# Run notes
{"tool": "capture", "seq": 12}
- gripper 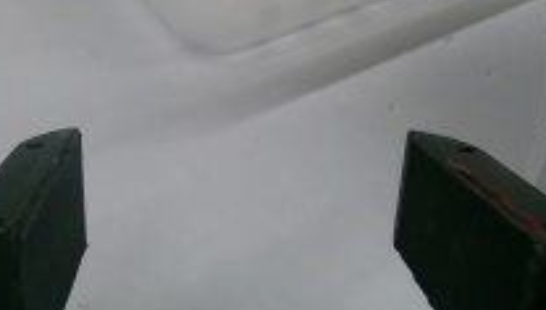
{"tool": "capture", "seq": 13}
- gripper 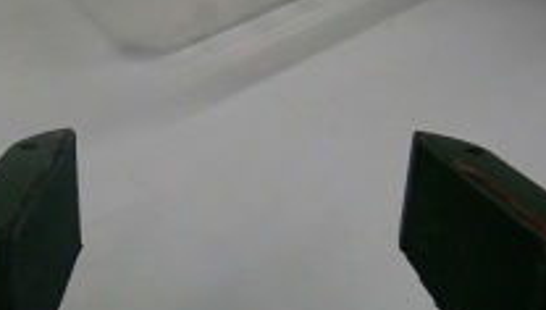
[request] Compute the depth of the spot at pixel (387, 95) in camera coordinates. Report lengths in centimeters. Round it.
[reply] 22 centimetres
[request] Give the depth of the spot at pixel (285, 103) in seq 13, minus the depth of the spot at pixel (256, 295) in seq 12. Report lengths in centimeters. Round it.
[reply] 5 centimetres
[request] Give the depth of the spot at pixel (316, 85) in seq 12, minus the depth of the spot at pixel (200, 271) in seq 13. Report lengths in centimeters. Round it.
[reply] 6 centimetres
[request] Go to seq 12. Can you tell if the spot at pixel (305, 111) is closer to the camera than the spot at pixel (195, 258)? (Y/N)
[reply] N
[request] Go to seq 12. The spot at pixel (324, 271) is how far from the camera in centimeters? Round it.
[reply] 17 centimetres
